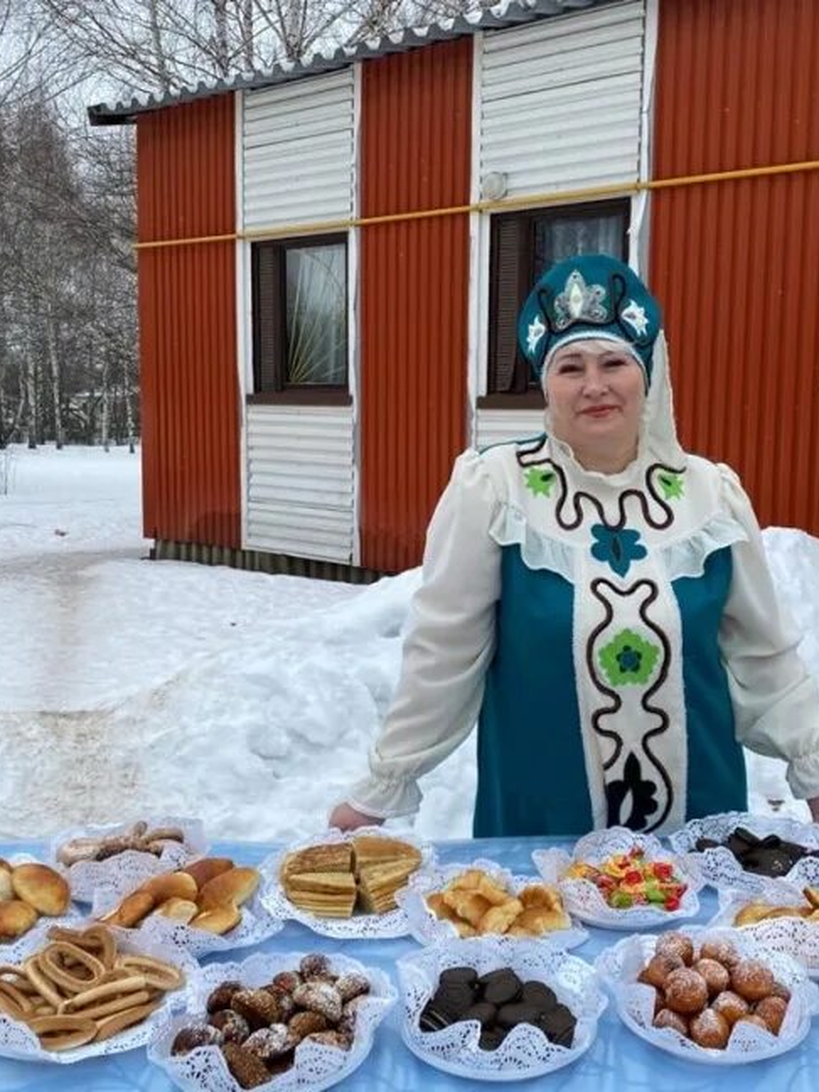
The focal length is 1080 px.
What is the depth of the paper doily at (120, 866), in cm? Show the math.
Edges: (58, 869), (204, 831)
Real size ≈ 23.9 cm
Size in pixels = √((204 − 58)² + (869 − 831)²) = 151 px
Distance = focal length × real size ÷ size in pixels = 1080 × 23.9 ÷ 151 = 170.9 cm
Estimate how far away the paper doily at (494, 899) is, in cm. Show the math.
Edges: (409, 926), (587, 932)
Real size ≈ 27.0 cm
Size in pixels = √((587 − 409)² + (932 − 926)²) = 178 px
Distance = focal length × real size ÷ size in pixels = 1080 × 27.0 ÷ 178 = 163.8 cm
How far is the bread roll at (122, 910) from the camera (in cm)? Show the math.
Edges: (111, 925), (146, 890)
Real size ≈ 7.3 cm
Size in pixels = √((146 − 111)² + (925 − 890)²) = 49 px
Distance = focal length × real size ÷ size in pixels = 1080 × 7.3 ÷ 49 = 160.9 cm
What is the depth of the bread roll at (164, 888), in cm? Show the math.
Edges: (138, 890), (197, 885)
Real size ≈ 9.1 cm
Size in pixels = √((197 − 138)² + (890 − 885)²) = 59 px
Distance = focal length × real size ÷ size in pixels = 1080 × 9.1 ÷ 59 = 166.6 cm
